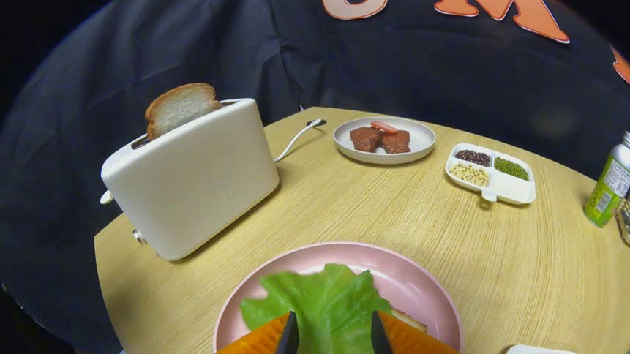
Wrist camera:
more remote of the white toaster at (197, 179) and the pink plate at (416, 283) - The white toaster
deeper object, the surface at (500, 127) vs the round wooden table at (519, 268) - The surface at (500, 127)
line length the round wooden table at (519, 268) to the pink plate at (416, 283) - 135mm
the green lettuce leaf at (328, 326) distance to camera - 141mm
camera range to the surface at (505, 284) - 165mm
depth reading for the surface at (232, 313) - 170mm
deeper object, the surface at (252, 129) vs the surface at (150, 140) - The surface at (252, 129)
